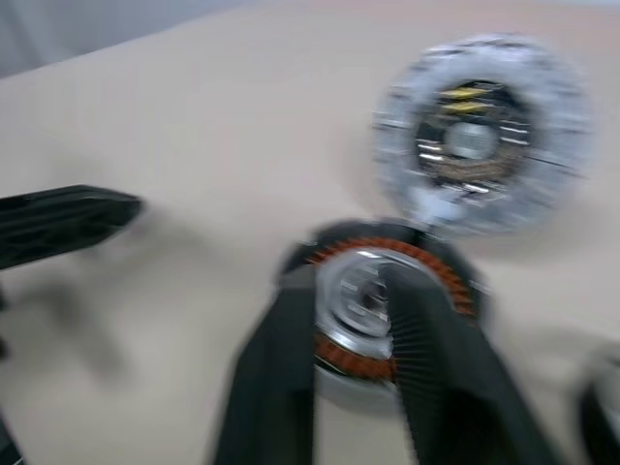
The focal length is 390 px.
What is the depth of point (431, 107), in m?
0.180
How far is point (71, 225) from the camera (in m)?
0.184
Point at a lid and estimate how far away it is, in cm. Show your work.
Location: (482, 123)
Edge pixels: (474, 36), (490, 232)
Size in the image = sqrt((490 - 474)**2 + (232 - 36)**2) = 197 px
Actual size ~ 8.7 cm
Depth = focal length * actual size / size in the image = 390 * 8.7 / 197 = 17.2 cm
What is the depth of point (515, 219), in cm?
17.1
